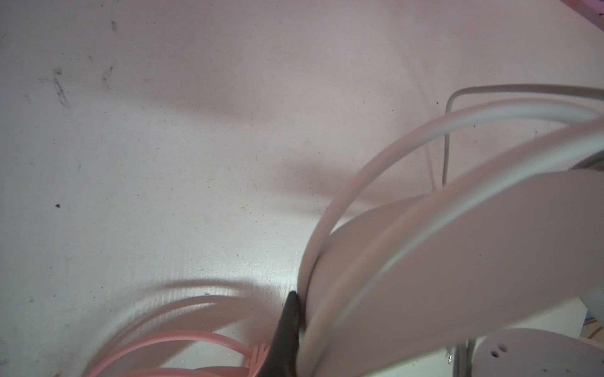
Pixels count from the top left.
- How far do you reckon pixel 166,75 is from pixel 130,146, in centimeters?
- 5.5 centimeters
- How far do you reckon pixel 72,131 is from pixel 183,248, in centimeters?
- 10.5 centimeters
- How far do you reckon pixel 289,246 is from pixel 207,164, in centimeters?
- 10.1 centimeters
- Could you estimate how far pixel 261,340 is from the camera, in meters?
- 0.209 meters
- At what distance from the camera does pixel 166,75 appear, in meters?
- 0.153 meters
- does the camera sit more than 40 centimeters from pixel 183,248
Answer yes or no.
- No
